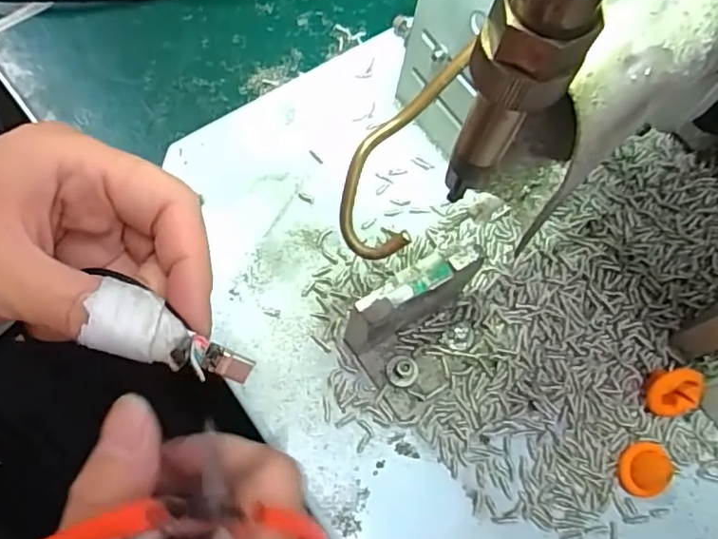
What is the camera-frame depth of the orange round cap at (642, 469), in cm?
21.9
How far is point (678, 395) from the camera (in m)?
0.223
